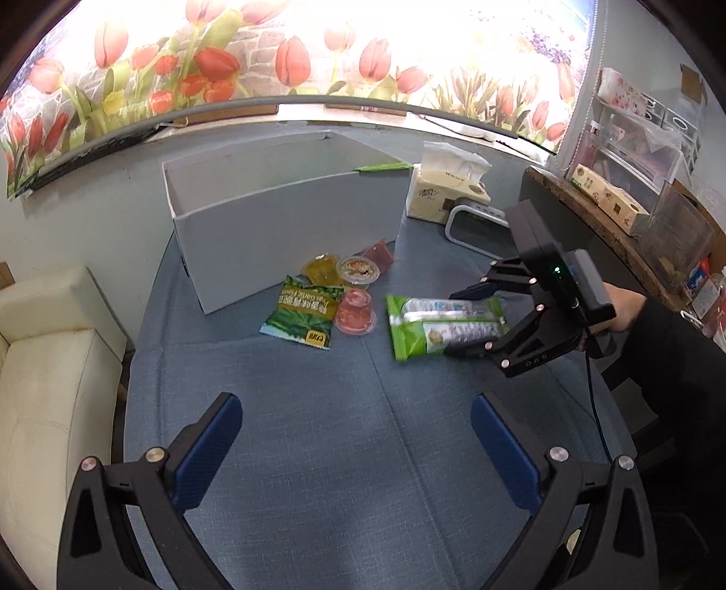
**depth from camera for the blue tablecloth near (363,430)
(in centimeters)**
22

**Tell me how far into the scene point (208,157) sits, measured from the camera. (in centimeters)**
31

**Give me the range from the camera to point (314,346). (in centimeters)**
26

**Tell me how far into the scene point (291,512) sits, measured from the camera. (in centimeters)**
16

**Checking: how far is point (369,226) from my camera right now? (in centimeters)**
35

